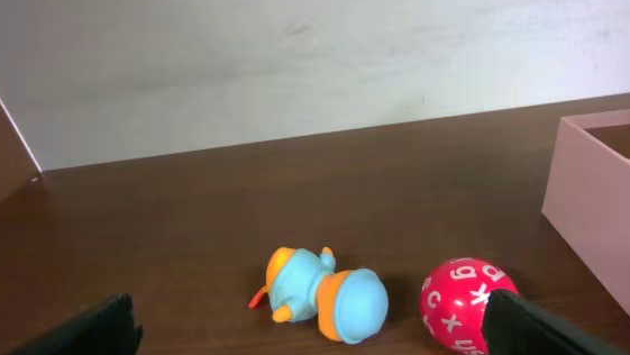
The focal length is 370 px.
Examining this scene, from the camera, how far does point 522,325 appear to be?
7.8 cm

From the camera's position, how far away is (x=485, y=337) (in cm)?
9.6

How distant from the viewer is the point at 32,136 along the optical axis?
2.098ft

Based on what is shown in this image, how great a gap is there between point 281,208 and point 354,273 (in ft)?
0.642

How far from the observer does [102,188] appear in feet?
1.873

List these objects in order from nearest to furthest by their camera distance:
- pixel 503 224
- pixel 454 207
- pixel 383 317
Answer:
1. pixel 383 317
2. pixel 503 224
3. pixel 454 207

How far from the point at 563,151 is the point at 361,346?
0.235 meters

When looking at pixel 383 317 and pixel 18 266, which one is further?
pixel 18 266

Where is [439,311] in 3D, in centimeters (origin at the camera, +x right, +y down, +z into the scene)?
(8.2, 8.8, 23.7)

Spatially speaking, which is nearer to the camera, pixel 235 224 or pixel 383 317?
pixel 383 317

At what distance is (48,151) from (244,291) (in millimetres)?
544

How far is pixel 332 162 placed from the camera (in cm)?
53.1

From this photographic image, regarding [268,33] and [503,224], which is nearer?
[503,224]

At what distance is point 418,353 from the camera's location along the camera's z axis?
0.259 meters

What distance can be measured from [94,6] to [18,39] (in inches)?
5.62

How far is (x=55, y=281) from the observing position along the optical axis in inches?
15.28

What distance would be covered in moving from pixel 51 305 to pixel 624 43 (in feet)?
2.704

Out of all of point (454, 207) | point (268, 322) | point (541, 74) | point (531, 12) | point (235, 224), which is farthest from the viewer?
point (541, 74)

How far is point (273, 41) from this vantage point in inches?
21.90

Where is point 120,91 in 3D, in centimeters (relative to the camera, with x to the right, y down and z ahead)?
(-32.0, -14.1, 59.8)

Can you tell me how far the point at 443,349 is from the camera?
258mm

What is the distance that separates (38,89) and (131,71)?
0.550ft

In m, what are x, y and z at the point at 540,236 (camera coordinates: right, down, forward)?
(0.212, 0.055, 0.339)
